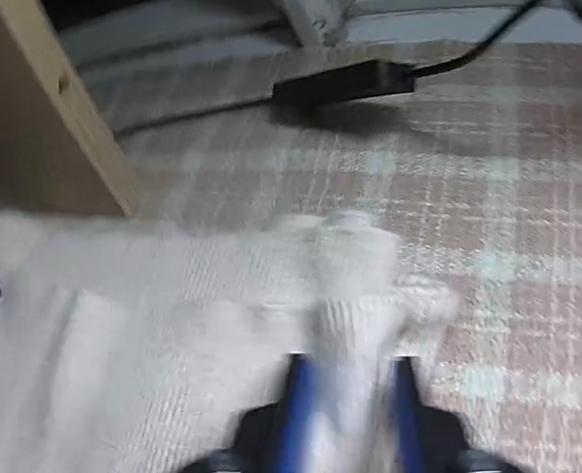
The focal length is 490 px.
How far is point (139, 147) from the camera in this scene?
0.278 m

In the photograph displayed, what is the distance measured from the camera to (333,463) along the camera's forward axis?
12.3 cm

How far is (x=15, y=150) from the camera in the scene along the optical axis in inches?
8.05

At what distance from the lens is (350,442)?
0.411 feet

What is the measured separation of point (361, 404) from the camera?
129 mm
